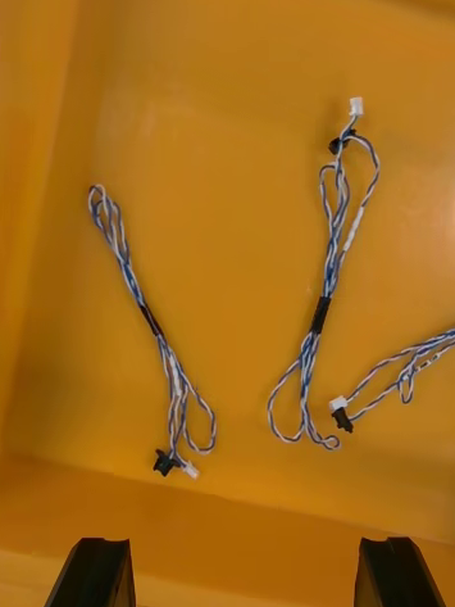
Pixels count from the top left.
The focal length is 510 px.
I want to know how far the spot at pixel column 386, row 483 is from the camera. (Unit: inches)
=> About 10.9 inches from the camera.
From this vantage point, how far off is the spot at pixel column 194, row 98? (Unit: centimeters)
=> Its depth is about 23.8 centimeters.
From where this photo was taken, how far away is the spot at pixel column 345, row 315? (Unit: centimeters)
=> 25.8 centimeters or so.
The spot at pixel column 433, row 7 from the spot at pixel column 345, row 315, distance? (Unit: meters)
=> 0.150 meters
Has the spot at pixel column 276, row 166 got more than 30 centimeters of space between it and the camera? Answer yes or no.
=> No
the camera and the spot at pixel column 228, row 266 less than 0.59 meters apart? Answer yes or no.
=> Yes
